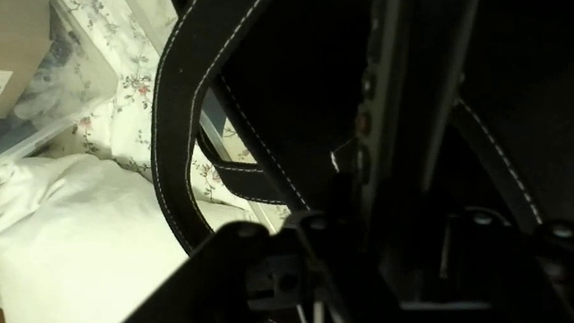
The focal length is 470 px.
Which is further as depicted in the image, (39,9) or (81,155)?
(81,155)

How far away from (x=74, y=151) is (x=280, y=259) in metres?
0.862

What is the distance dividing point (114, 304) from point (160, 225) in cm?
14.1

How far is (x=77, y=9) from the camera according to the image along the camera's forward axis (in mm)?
716

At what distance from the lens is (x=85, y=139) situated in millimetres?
849

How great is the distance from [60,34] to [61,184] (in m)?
0.235

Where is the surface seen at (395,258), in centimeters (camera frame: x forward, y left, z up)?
(13.8, -3.2, -2.8)

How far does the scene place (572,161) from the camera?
0.232 metres

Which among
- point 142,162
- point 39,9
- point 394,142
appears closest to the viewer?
point 394,142

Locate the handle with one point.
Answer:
(173,96)

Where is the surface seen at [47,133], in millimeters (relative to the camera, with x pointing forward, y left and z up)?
(677, 339, 40)

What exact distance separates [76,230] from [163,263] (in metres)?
0.137

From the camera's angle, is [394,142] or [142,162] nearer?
[394,142]

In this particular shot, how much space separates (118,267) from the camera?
713 millimetres

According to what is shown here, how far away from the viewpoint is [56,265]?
72.2cm

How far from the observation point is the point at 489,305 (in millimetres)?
91

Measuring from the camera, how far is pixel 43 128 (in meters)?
0.740

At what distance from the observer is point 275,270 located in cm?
11.4
